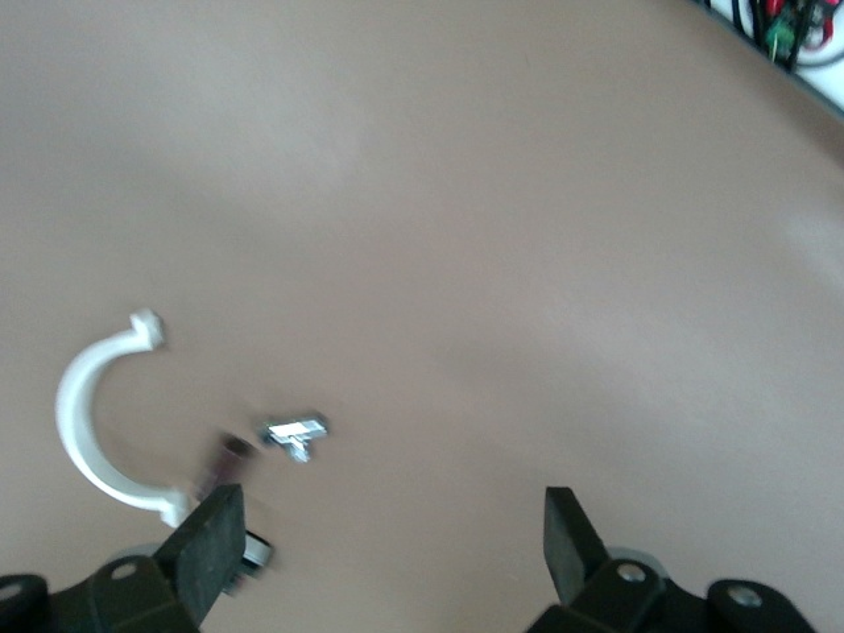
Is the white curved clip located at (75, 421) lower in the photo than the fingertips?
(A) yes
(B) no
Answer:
B
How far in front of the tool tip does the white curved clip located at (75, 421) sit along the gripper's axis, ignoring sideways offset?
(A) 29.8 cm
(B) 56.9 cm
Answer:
A
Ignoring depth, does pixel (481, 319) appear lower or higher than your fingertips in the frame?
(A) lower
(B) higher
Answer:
B
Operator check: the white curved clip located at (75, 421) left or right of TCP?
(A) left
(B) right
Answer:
A
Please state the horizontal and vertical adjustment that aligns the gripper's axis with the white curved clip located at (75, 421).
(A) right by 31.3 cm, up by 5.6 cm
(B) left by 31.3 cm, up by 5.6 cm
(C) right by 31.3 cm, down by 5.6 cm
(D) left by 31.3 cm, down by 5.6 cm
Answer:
D
